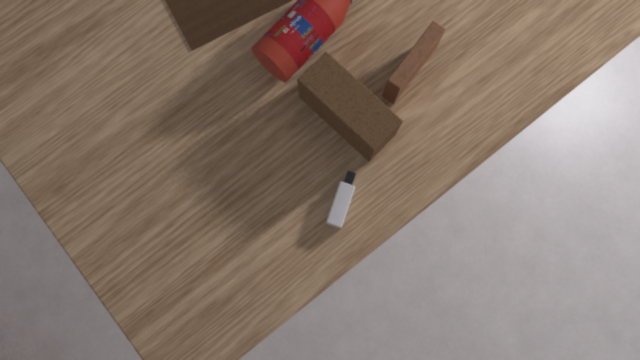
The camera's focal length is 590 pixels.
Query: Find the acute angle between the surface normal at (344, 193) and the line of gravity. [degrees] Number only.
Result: 0
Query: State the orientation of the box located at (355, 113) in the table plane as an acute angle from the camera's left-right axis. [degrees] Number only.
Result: 44
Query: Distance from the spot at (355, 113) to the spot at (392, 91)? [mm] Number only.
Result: 48
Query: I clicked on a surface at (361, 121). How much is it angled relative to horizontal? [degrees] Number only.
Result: 0
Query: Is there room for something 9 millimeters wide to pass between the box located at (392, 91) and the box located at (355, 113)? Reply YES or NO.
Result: YES
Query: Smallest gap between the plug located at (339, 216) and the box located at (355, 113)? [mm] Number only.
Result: 18
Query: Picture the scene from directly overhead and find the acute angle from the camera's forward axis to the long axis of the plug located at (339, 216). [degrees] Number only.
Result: 18
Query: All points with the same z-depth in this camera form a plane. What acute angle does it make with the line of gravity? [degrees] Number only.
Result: 80
